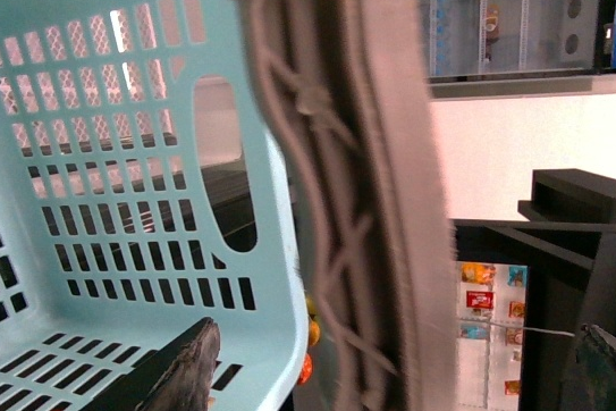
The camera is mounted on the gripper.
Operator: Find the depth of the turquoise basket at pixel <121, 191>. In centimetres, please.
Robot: 29.2
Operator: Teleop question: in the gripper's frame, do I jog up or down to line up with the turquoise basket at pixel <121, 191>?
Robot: down
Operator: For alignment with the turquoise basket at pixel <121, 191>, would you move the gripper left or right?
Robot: left
